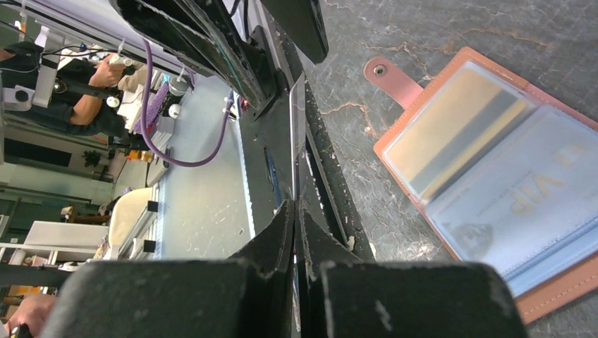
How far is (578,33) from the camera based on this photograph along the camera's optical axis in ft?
0.575

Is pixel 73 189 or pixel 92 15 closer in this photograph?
pixel 92 15

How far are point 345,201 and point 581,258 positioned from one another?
0.561ft

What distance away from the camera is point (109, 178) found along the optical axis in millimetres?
5958

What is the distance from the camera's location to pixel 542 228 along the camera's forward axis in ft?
0.514

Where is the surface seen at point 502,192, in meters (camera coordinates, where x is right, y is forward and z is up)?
(0.119, 0.175, -0.013)

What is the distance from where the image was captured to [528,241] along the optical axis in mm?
160

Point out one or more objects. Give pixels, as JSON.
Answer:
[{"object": "thin pale credit card", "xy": [294, 134]}]

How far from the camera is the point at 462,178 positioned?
196 mm

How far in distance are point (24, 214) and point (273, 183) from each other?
20.060 ft

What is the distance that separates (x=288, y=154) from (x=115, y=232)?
1220mm

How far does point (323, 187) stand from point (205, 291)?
288 millimetres

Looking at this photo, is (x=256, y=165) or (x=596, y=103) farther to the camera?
(x=256, y=165)

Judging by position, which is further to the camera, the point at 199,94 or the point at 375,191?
the point at 199,94

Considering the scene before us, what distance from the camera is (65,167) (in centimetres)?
551.5

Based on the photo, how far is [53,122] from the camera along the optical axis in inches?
52.53

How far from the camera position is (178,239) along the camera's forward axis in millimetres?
591

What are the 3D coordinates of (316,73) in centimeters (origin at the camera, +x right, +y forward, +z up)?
(2.3, 37.3, 11.9)
